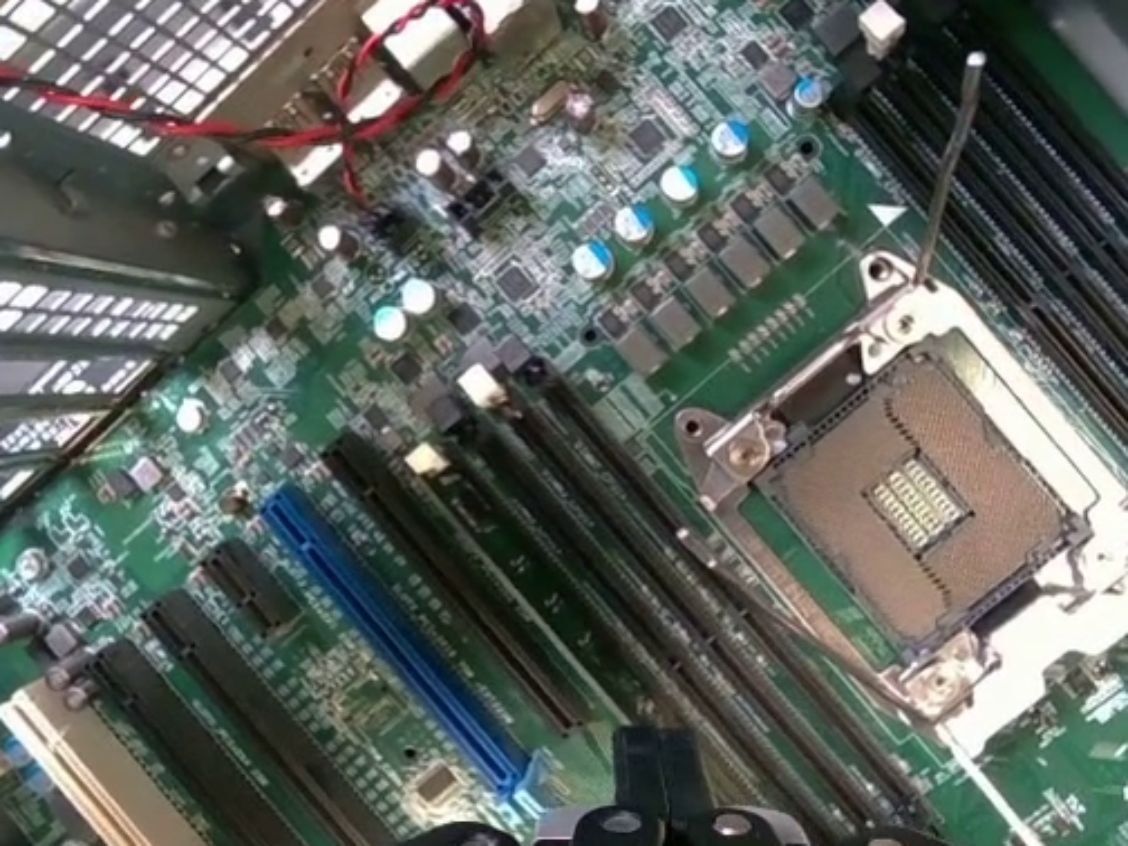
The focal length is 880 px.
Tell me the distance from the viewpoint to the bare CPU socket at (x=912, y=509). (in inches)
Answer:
approx. 8.2 in
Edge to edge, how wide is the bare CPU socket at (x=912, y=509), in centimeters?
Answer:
approx. 4.8 cm
